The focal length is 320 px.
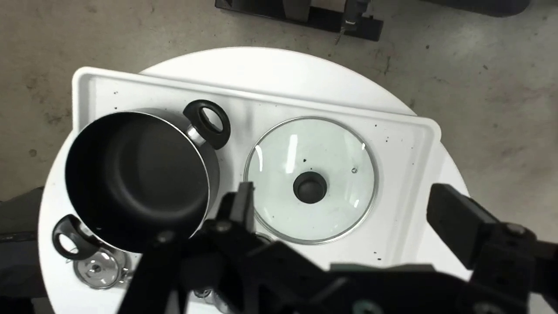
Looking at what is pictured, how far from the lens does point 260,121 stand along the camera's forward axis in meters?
0.586

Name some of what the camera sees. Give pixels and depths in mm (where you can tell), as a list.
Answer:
- black two-handled pot (139, 179): 633 mm
- glass lid (324, 150)
- white tray (394, 174): 585 mm
- round white worktop (279, 67): 557 mm

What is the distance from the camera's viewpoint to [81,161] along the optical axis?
547 millimetres

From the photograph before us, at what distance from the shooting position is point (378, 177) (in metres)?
0.587

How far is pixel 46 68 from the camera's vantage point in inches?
50.54

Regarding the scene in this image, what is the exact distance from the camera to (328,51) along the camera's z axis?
1.220 meters

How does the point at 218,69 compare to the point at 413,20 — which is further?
the point at 413,20

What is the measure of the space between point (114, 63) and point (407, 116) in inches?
46.00

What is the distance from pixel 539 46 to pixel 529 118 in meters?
0.266

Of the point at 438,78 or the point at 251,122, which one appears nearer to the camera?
the point at 251,122

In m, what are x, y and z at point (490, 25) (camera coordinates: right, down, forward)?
(0.773, -0.486, 1.172)

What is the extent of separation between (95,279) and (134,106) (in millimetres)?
359

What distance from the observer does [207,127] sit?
48.2 cm

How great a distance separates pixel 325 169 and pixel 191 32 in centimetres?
90.6

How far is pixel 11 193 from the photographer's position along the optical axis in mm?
1452

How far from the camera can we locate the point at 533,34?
3.842 ft

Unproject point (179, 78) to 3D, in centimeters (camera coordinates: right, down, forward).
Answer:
(-17.9, -14.1, 57.1)

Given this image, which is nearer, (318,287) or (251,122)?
(318,287)
